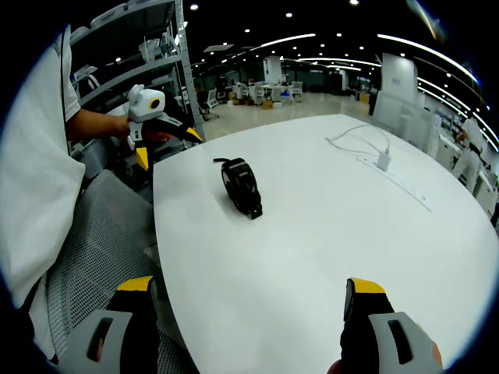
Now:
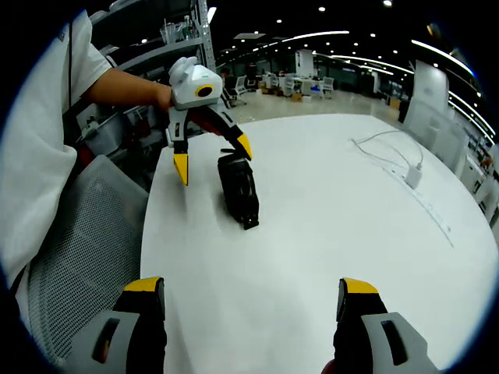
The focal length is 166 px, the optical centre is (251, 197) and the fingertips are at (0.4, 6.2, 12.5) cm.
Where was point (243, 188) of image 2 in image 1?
[249, 185]
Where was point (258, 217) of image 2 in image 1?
[262, 208]
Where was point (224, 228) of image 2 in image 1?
[234, 221]
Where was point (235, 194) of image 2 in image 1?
[239, 191]
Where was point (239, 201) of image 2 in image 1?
[245, 196]
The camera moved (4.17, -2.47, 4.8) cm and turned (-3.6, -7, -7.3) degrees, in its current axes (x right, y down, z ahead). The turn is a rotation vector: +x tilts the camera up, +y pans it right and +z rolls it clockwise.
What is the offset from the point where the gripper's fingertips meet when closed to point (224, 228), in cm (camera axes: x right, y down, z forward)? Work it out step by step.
In image 1: (234, 221)
Lens distortion: small
With the camera's turn undone = (234, 221) rotated by (3.6, 7, 7.3) degrees = (252, 209)
Disparity in x = 252 - 224 = 28 px
Pixels from centre = 252 - 251 = 1 px
Depth = (focal length * move right - pixels from centre * move ahead) / disparity = (166 * 4.17 - 1 * 4.8) / 28 = (692.22 - 4.8) / 28 = 687.42 / 28 = 24.6 cm
Right of the camera = (x - centre x) * depth / focal length = (224 - 251) * 24.6 / 166 = -4.0 cm
Down from the camera = (y - centre y) * depth / focal length = (228 - 197) * 24.6 / 166 = 4.6 cm
From the fingertips = (right, down, depth) - fingertips = (-4.0, 4.6, 24.6) - (0.4, 6.2, 12.5) = (-4.4, -1.6, 12.1) cm
Would closing now pinch that exact spot? no
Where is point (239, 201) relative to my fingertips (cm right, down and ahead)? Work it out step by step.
In image 1: (245, 196)
Lens distortion: small
With the camera's turn undone = (245, 196) rotated by (3.6, 7, 7.3) degrees = (266, 186)
Disparity in x = 266 - 239 = 27 px
Pixels from centre = 266 - 251 = 15 px
Depth = (focal length * move right - pixels from centre * move ahead) / disparity = (166 * 4.17 - 15 * 4.8) / 27 = (692.22 - 72) / 27 = 620.22 / 27 = 23.0 cm
Right of the camera = (x - centre x) * depth / focal length = (239 - 251) * 23.0 / 166 = -1.7 cm
Down from the camera = (y - centre y) * depth / focal length = (201 - 197) * 23.0 / 166 = 0.6 cm
From the fingertips = (right, down, depth) - fingertips = (-1.7, 0.6, 23.0) - (0.4, 6.2, 12.5) = (-2.1, -5.6, 10.5) cm
Would closing now pinch that exact spot? no
